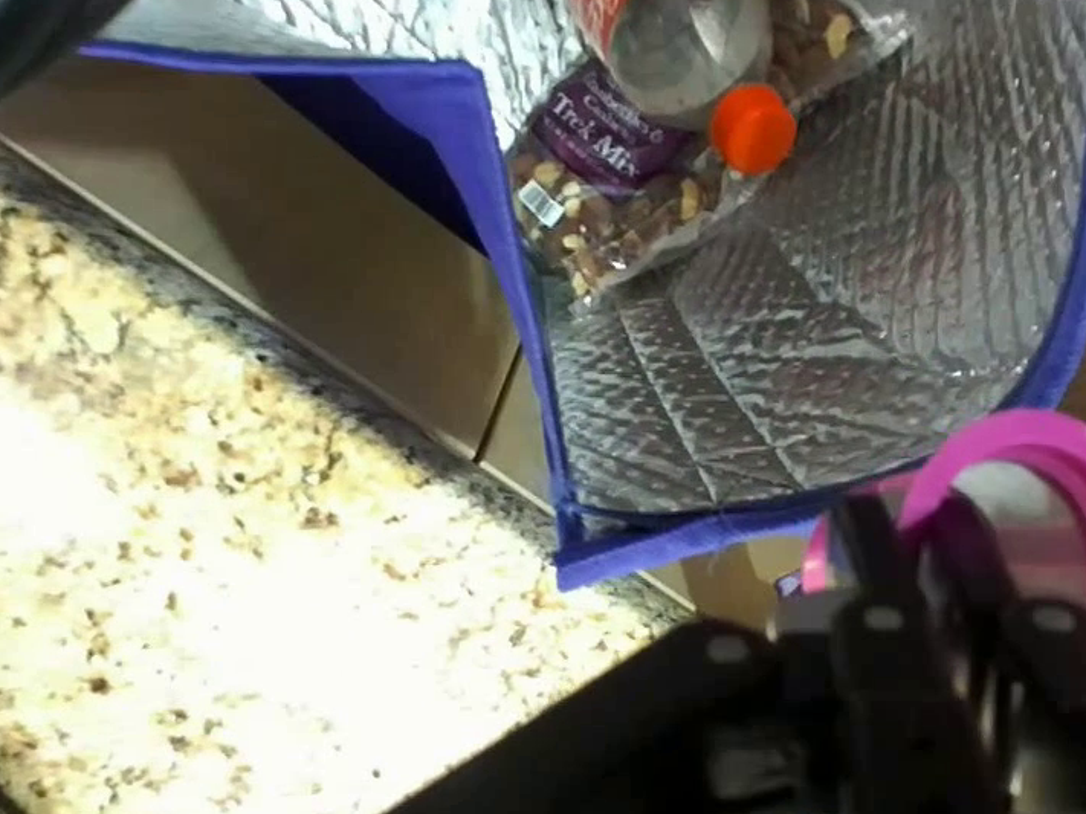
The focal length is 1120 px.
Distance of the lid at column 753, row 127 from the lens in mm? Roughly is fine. 427 mm
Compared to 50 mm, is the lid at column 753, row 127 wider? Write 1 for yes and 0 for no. 0
